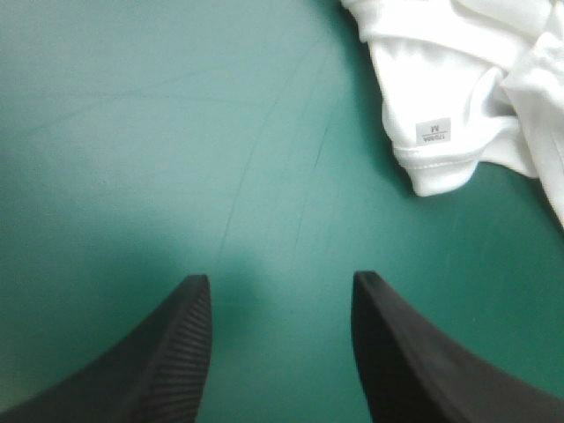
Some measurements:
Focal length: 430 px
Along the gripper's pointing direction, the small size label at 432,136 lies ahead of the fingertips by 11.5 cm.
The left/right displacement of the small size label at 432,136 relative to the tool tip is 7.7 cm right.
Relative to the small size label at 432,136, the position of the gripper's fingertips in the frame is lower.
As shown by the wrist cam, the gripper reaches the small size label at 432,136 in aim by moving up.
